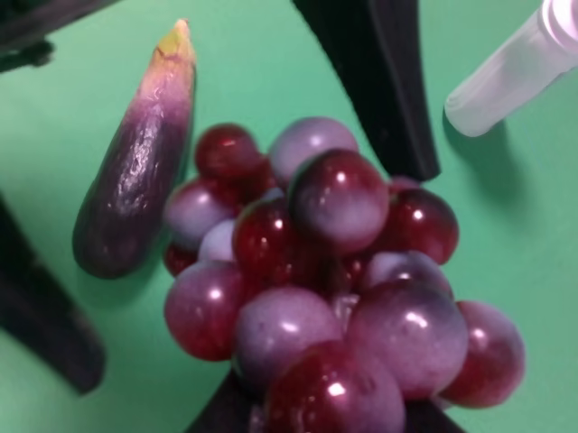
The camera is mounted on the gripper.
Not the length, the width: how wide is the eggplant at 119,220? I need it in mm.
Around 42 millimeters across.
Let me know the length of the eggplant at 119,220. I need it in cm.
15.3 centimeters end to end.
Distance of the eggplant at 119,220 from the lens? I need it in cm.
Somewhere near 29.8 centimeters.
